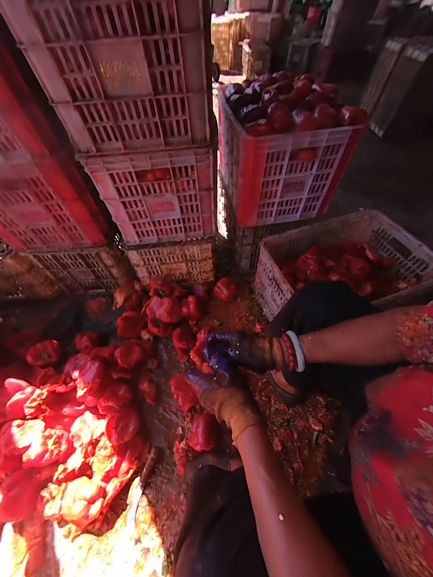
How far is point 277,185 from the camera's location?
0.669 meters

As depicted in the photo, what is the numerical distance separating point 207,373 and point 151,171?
526 millimetres

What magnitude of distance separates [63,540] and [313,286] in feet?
2.945

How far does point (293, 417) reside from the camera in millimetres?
674

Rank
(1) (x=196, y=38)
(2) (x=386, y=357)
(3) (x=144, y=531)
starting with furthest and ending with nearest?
(3) (x=144, y=531) > (1) (x=196, y=38) > (2) (x=386, y=357)

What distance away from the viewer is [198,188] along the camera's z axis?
602 millimetres

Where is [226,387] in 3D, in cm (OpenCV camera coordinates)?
(1.6, 15.5, 32.1)

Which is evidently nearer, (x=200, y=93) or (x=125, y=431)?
(x=200, y=93)

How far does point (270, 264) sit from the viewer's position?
27.36 inches

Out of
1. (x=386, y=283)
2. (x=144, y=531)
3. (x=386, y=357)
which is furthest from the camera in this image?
(x=386, y=283)

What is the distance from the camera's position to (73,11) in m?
0.326

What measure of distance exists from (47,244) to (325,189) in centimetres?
97.9

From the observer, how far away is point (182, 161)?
1.733 feet

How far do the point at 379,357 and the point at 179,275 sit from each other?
73.3cm

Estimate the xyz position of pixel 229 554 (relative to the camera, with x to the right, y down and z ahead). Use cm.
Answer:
(1.6, 30.8, 23.8)

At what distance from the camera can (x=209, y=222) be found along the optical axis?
71.8 centimetres

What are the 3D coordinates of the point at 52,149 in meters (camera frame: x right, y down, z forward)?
(-0.416, -0.352, 0.520)

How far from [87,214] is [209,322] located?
1.888 ft

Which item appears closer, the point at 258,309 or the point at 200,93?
the point at 200,93

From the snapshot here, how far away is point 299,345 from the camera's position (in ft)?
1.152

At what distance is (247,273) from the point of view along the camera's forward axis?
101.7 centimetres

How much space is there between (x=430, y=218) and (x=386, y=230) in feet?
2.653

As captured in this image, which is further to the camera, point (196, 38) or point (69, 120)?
point (69, 120)
